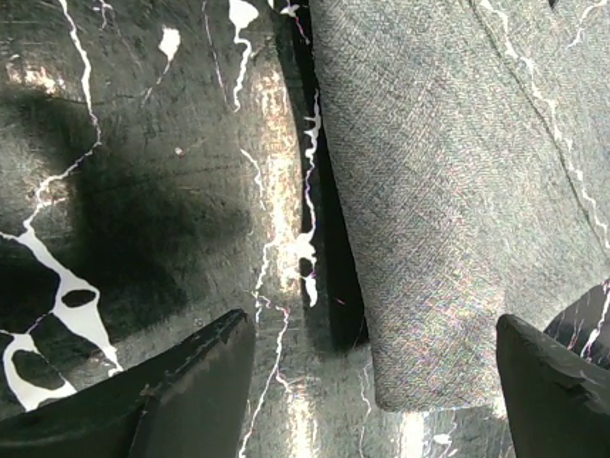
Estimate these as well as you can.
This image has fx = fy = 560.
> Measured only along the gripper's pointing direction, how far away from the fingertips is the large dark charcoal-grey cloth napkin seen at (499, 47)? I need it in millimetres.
94
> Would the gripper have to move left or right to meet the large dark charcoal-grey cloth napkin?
right
